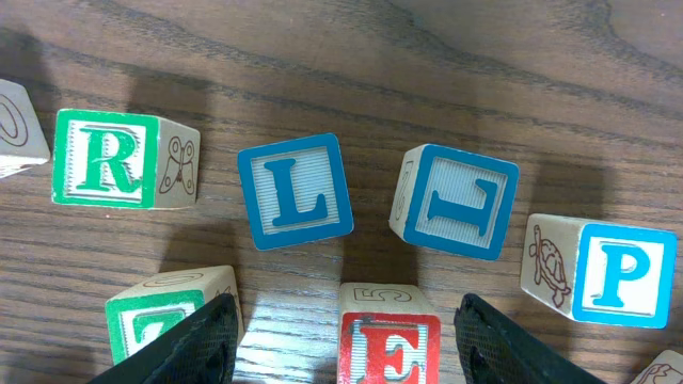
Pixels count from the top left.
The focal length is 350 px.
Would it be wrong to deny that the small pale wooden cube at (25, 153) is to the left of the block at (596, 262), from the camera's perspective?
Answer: Yes
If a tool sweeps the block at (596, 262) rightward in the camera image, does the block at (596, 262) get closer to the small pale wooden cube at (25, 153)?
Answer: No
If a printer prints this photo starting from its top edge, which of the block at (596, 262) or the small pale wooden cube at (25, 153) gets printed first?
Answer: The small pale wooden cube
